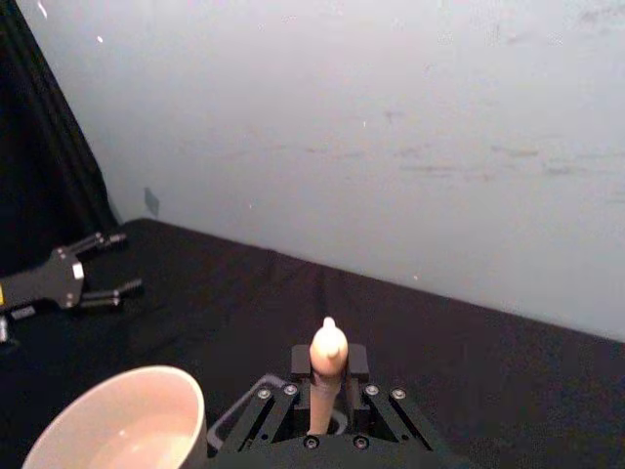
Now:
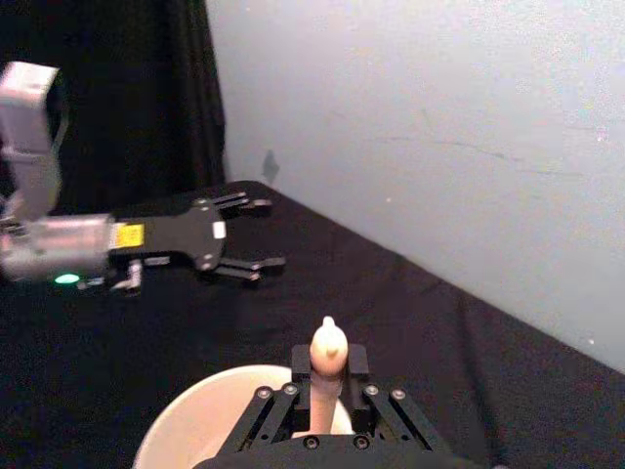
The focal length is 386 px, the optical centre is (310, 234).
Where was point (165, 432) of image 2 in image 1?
[51, 445]
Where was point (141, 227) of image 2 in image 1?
[3, 285]
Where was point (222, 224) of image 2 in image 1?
[80, 265]
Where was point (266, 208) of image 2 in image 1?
[123, 242]
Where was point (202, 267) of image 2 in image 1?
[66, 306]
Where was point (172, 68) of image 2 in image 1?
[29, 129]
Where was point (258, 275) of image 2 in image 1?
[119, 299]
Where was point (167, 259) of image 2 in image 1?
[32, 308]
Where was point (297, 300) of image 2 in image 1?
[184, 312]
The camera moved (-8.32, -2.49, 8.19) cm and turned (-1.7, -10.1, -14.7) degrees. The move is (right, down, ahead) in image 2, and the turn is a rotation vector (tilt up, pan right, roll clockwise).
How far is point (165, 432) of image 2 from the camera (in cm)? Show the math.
Same point in image 1: (51, 445)
Lens distortion: small
Corrected for the turn = (51, 445) rotated by (1.7, 10.1, 14.7) degrees = (105, 354)
Disparity in y = 354 - 432 = -78 px
Pixels from centre = 354 - 234 = 120 px
Depth = (focal length · move down - pixels from centre · move ahead) / disparity = (386 · (-2.49) - 120 · 8.19) / (-78) = (-961.14 - 982.8) / (-78) = -1943.94 / (-78) = 24.9 cm
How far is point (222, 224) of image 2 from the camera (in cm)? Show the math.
Same point in image 1: (80, 265)
Lens distortion: small
Corrected for the turn = (80, 265) rotated by (1.7, 10.1, 14.7) degrees = (165, 205)
Disparity in x = 165 - 222 = -57 px
Pixels from centre = 165 - 310 = -145 px
Depth = (focal length · move right - pixels from centre · move ahead) / disparity = (386 · (-8.32) - (-145) · 8.19) / (-57) = (-3211.52 - (-1187.55)) / (-57) = -2023.97 / (-57) = 35.5 cm
